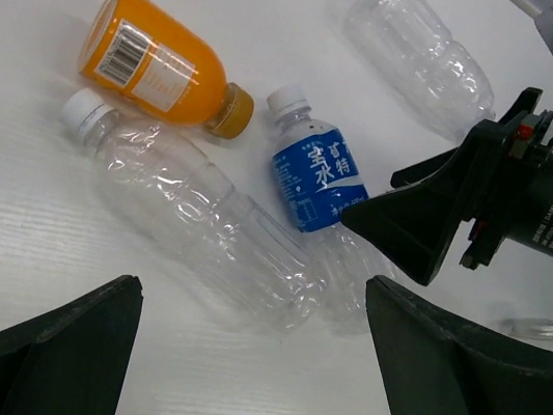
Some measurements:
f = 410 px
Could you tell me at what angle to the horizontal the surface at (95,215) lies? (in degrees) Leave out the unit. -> 0
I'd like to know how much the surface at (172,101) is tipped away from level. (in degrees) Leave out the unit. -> 56
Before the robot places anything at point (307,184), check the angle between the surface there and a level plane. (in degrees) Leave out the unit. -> 61
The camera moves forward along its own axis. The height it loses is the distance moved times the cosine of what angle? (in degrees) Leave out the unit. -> 31
